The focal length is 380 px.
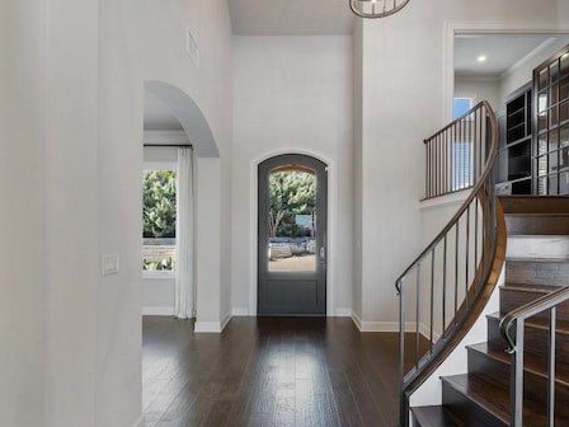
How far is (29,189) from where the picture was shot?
1.35 m

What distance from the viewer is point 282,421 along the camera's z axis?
8.51 ft

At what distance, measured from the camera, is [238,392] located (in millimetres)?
3117

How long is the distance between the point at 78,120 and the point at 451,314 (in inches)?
155

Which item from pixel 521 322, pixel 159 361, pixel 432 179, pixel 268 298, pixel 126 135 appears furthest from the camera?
pixel 268 298

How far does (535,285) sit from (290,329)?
3227 mm

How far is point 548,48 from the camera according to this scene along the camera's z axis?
260 inches

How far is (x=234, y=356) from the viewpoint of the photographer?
4.05 m

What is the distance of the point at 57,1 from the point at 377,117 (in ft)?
14.6

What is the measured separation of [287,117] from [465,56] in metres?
3.56

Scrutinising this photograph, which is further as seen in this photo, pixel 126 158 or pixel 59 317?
pixel 126 158

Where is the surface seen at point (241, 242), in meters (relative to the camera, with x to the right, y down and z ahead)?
(-0.68, 0.47, 6.11)

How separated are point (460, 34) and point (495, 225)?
12.3 feet

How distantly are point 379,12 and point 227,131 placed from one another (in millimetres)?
2697

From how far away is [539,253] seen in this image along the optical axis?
3023 mm

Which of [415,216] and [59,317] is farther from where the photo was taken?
[415,216]

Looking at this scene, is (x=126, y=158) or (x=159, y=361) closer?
(x=126, y=158)

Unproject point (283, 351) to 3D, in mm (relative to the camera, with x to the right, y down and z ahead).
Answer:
(-5, 1567, 4234)

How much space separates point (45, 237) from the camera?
1345 millimetres

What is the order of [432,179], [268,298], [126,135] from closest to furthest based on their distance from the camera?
[126,135]
[432,179]
[268,298]

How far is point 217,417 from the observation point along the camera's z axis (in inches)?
105

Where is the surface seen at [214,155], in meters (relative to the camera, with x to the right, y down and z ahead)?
(-0.93, -0.75, 5.15)

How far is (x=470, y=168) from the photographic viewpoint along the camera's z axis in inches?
183
